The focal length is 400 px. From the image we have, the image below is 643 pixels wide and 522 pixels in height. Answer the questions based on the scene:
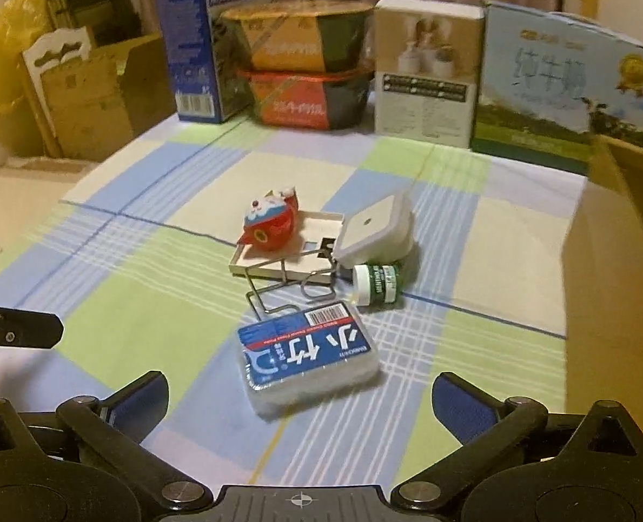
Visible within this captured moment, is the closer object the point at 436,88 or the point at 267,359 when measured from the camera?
the point at 267,359

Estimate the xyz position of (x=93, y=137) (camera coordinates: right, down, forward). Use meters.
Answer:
(-0.736, -0.413, 1.129)

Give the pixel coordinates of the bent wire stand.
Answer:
(283,280)

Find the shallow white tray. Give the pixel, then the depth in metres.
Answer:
(322, 221), 0.389 metres

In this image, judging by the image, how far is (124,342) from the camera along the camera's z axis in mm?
283

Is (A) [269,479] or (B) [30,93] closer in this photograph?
(A) [269,479]

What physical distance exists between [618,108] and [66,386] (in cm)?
64.8

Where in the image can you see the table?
[129, 283]

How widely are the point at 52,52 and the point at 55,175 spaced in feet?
1.621

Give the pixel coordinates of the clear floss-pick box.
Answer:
(309, 357)

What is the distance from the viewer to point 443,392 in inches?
4.54

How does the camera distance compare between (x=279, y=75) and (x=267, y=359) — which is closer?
(x=267, y=359)

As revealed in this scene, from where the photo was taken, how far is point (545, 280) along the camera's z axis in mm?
320

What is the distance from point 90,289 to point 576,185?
0.564 metres

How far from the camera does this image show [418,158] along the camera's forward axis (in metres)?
0.484

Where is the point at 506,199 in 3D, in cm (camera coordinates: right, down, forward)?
(20.6, -6.9, 41.4)

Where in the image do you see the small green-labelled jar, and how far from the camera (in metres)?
(376, 284), 0.296 metres

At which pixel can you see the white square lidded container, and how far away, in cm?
(375, 229), 30.7 cm

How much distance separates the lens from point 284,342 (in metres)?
0.247

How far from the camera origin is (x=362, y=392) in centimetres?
25.2

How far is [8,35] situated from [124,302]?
1.416m

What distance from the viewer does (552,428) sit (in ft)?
0.252

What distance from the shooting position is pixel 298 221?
1.282 feet
